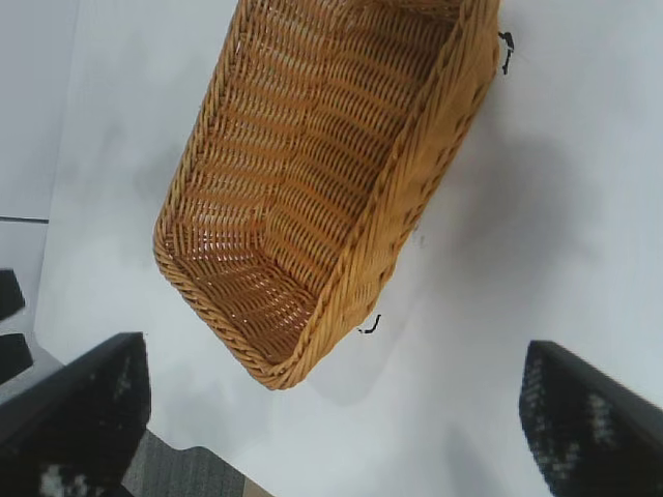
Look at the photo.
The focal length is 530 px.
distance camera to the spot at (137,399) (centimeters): 11
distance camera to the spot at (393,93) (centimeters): 38
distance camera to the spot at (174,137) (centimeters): 55
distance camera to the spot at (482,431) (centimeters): 33
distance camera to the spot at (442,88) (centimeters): 27
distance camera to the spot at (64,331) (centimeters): 69
